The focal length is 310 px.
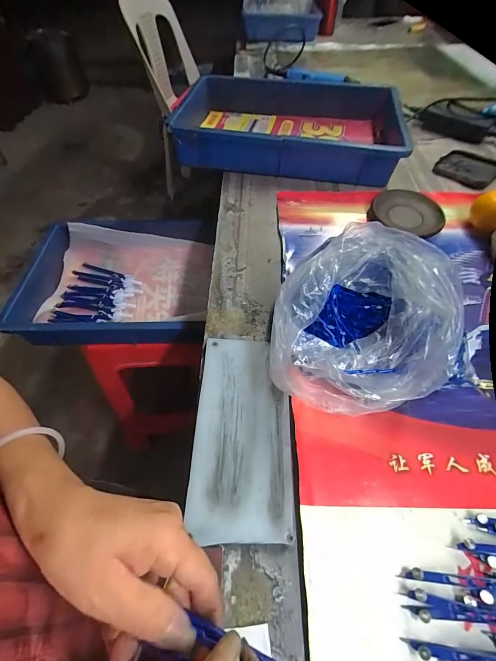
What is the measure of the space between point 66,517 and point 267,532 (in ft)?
0.50

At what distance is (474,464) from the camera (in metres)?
0.30

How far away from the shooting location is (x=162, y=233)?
68.3 centimetres

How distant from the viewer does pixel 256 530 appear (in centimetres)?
25.7

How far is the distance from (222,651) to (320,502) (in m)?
0.14

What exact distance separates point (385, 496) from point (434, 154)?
67.0 centimetres

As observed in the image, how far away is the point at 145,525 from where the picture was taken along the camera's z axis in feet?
0.61

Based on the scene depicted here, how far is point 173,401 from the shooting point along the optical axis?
112.6 centimetres

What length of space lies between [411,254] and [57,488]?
0.36 meters

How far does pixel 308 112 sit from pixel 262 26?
27.62 inches

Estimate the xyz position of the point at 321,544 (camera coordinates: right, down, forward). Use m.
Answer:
(0.061, 0.175, 0.257)

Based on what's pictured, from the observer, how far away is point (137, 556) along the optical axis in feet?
0.59

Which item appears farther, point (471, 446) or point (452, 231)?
point (452, 231)

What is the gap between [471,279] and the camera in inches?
17.25

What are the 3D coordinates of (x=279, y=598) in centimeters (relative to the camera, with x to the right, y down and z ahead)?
(2.4, 20.5, 23.9)

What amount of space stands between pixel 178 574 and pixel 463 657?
207 mm

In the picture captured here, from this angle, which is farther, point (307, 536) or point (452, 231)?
point (452, 231)

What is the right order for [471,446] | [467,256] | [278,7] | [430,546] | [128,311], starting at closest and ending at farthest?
[430,546] → [471,446] → [467,256] → [128,311] → [278,7]

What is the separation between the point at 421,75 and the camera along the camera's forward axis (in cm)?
98.3

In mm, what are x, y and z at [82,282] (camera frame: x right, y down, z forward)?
(-351, -101, 664)

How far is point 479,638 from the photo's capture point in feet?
0.74

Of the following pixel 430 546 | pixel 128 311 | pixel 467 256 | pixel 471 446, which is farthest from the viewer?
pixel 128 311

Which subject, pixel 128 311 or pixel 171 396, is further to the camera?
pixel 171 396
